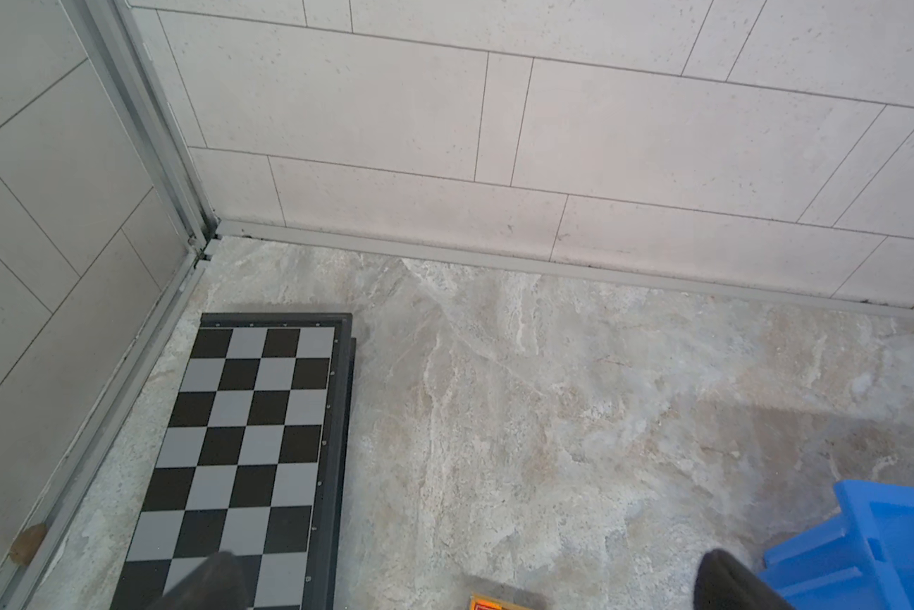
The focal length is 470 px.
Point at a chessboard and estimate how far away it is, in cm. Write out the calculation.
Pixel: (248, 475)
Endpoints: (145, 493), (339, 510)
Size in pixels = sqrt((339 - 145)^2 + (510 - 493)^2) = 195 px
Actual size ≈ 12.6 cm
Distance from the camera = focal length * actual size / size in pixels = 470 * 12.6 / 195 = 30.4 cm
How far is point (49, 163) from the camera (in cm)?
35.2
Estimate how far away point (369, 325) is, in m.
0.443
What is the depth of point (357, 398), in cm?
39.9
